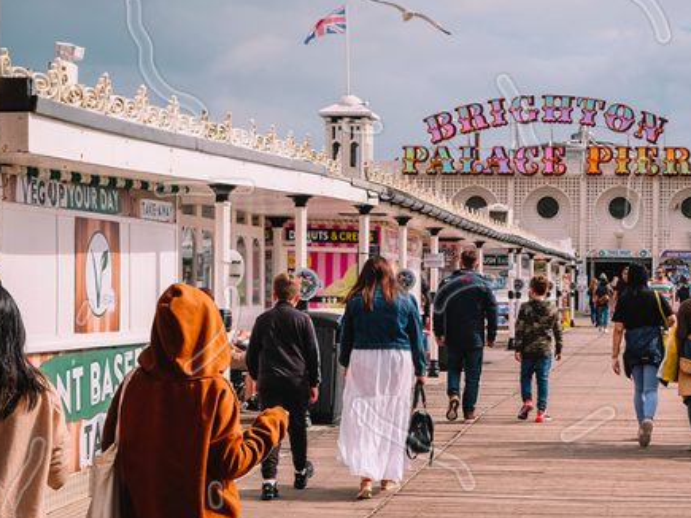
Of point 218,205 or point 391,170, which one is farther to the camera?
point 391,170

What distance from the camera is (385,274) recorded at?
8.59 metres

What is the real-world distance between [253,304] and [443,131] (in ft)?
173

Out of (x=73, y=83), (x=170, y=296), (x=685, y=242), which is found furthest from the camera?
(x=685, y=242)

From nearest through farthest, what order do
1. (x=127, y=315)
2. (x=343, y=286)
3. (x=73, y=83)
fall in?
(x=73, y=83) → (x=127, y=315) → (x=343, y=286)

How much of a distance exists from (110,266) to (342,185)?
5.75 meters

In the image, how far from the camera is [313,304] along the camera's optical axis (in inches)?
767

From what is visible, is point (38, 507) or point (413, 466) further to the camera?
point (413, 466)

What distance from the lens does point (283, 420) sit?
4191 millimetres

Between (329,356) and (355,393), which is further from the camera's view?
(329,356)

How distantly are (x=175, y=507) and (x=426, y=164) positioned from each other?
6240 cm

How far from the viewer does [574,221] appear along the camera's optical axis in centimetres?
6371

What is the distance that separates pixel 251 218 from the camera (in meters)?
17.3

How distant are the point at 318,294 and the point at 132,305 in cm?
961

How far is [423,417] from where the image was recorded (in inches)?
355

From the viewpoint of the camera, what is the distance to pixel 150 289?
994 cm

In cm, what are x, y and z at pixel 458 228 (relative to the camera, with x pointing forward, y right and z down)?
(2313, 237, -65)

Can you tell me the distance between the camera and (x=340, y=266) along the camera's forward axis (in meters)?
19.6

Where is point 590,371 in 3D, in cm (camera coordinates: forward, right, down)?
(2033, 454, 208)

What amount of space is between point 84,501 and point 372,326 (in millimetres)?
2542

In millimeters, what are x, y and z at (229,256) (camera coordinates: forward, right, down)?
(11507, -1193, -24)

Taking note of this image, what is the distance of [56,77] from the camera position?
7466 millimetres

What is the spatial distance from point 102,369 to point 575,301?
5079 cm
